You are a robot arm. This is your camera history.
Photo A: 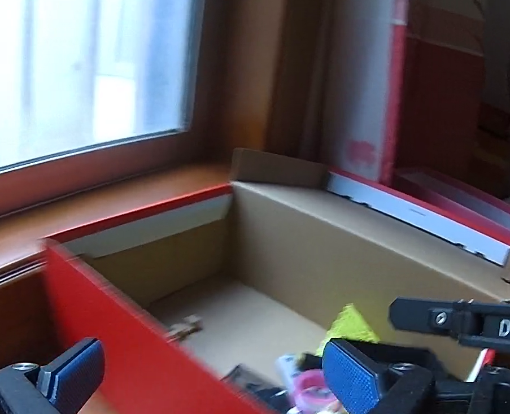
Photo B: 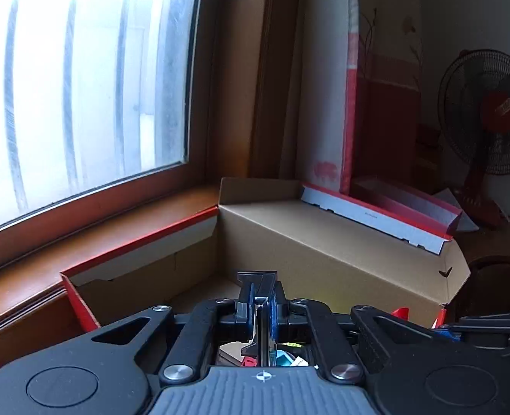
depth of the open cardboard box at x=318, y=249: 33cm
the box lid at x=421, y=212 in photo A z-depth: 59cm
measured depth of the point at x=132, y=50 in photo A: 64cm
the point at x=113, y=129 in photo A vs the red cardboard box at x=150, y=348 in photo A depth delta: 42cm
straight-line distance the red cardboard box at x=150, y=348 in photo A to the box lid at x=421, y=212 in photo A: 47cm
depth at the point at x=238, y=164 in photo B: 53cm
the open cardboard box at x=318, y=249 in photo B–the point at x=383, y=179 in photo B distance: 47cm
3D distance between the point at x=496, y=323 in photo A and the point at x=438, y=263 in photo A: 24cm
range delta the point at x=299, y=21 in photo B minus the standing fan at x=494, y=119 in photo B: -22cm
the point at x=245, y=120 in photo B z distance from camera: 49cm
